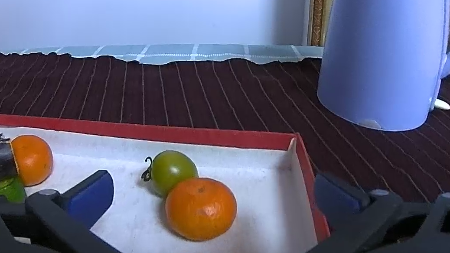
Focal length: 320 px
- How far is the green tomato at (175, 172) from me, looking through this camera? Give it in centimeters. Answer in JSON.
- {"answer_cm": 21.5}
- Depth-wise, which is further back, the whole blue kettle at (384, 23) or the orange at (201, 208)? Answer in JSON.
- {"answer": "whole blue kettle"}
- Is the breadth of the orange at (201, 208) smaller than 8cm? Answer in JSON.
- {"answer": true}
